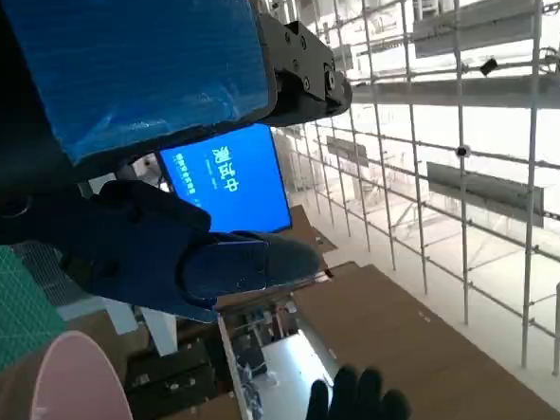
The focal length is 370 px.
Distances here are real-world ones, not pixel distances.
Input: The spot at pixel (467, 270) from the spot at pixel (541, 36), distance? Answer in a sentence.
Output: The estimated distance from the spot at pixel (541, 36) to the spot at pixel (467, 270) is 6.9ft.
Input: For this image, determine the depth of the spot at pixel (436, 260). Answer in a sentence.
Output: The distance between the lens and the spot at pixel (436, 260) is 13.3ft.
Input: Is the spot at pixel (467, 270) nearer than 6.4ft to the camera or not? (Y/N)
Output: N.
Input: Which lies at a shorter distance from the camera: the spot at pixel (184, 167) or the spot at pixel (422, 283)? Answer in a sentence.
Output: Between the spot at pixel (422, 283) and the spot at pixel (184, 167), the nearer to the camera turns out to be the spot at pixel (184, 167).
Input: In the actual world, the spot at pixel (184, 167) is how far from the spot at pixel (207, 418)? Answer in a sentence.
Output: The 3D distance between the spot at pixel (184, 167) and the spot at pixel (207, 418) comes to 6.3ft.
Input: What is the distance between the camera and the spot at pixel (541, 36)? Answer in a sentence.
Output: The spot at pixel (541, 36) lies at roughly 8.1ft from the camera.
